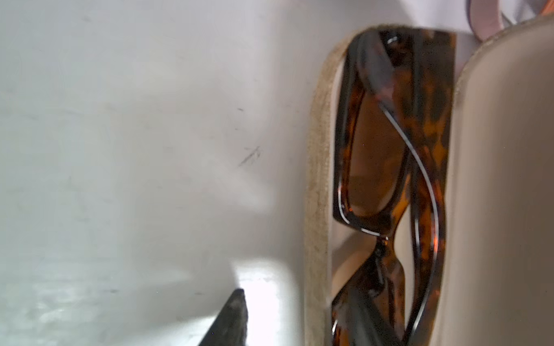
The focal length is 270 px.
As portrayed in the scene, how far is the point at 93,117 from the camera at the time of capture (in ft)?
0.260

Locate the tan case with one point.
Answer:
(316, 160)

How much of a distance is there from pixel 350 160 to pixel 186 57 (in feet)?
0.189

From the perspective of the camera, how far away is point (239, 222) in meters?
0.100

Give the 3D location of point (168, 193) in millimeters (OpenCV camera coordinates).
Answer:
(-34, 6, 91)

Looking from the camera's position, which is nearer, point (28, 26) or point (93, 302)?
point (28, 26)

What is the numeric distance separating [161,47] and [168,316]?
81 millimetres

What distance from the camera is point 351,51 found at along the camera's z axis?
0.230 feet

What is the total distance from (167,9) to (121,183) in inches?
1.93

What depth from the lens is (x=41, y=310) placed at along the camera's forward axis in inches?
3.48

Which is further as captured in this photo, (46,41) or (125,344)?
(125,344)

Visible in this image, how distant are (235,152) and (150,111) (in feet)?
0.090

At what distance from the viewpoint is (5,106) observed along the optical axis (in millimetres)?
73

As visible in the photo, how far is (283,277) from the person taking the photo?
0.111 metres

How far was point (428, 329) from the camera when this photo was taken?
0.316 feet

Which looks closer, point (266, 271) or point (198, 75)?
point (198, 75)

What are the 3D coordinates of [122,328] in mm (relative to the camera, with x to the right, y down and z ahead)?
(-48, 46, 97)

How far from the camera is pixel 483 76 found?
83mm
